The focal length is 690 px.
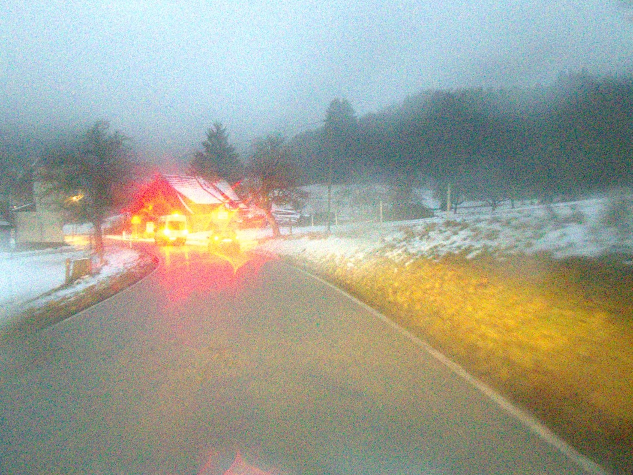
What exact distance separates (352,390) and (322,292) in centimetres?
968

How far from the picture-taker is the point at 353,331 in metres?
10.4

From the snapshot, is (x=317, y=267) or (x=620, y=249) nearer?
(x=620, y=249)

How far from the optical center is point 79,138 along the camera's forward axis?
58.4 metres

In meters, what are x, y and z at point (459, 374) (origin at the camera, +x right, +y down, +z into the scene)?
(1.50, 1.38, 7.38)

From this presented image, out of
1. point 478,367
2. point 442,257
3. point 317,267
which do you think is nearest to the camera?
point 478,367

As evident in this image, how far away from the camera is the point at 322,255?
2630cm

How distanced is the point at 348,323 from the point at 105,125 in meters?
54.3

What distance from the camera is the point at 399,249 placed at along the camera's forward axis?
17.5 m

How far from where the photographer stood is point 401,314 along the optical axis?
11.6 m

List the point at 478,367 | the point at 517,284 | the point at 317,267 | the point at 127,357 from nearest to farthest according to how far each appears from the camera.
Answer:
1. the point at 478,367
2. the point at 127,357
3. the point at 517,284
4. the point at 317,267

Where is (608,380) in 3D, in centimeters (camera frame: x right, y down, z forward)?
(242, 113, 585)

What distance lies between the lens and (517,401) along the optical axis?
6281mm

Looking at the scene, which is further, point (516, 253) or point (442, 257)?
point (442, 257)

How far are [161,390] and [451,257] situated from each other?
25.0 ft

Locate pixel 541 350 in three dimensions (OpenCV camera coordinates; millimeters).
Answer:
(2288, 1090, 7124)

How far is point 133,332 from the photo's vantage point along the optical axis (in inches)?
400

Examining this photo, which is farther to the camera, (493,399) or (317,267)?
(317,267)

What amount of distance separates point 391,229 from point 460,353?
1442 cm

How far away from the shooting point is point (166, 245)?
203ft

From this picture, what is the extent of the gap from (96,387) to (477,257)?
719cm

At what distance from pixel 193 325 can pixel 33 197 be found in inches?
2163

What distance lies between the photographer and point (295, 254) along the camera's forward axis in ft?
103
